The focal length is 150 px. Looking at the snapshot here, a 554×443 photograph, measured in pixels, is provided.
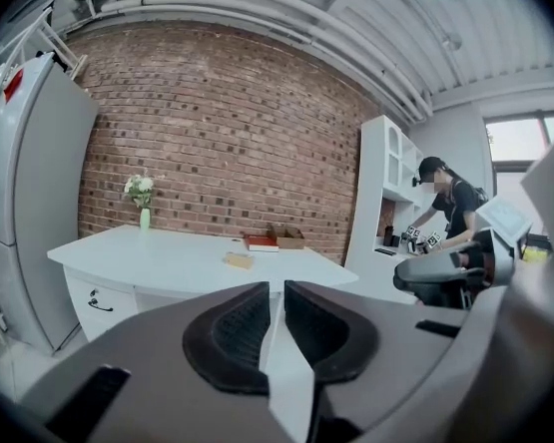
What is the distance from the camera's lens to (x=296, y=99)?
3.246 ft

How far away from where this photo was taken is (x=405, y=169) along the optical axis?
1.187 metres

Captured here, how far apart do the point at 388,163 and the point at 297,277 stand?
117.9cm

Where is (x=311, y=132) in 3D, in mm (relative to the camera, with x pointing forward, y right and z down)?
(1077, 282, -717)

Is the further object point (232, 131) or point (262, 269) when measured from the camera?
point (232, 131)

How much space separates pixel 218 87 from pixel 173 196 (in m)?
0.803

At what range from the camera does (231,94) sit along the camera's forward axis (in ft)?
2.672

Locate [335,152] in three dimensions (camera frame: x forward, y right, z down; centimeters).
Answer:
(118.6, 51.6, -60.3)

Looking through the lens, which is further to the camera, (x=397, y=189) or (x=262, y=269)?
(x=397, y=189)

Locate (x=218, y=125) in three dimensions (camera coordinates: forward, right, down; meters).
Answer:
(0.828, -0.383, -0.620)

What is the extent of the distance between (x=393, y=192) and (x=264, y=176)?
3.621 ft

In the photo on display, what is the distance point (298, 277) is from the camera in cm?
54.8

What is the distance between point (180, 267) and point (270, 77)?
138.0 centimetres

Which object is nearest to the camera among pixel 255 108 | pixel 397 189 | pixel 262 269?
pixel 262 269

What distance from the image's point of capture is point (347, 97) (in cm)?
117.6

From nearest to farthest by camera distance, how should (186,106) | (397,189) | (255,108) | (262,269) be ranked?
(262,269) → (186,106) → (255,108) → (397,189)

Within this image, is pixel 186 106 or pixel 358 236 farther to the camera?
pixel 358 236

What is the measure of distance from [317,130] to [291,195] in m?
0.604

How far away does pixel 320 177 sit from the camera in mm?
1158

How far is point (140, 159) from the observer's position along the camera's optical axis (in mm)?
686

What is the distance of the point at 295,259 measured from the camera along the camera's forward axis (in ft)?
2.426

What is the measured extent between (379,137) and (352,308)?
1485mm

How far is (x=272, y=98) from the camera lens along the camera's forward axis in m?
0.920
